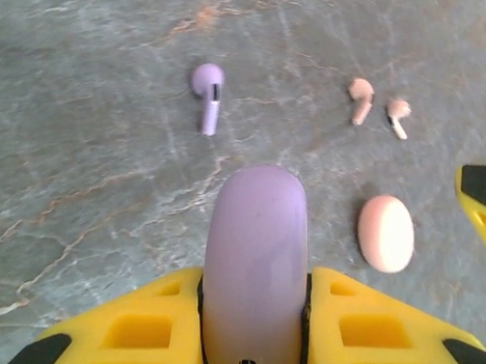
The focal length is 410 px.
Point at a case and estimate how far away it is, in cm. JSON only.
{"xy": [254, 233], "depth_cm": 7.3}
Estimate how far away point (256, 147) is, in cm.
21.2
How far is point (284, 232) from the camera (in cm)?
7.5
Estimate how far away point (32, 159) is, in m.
0.14
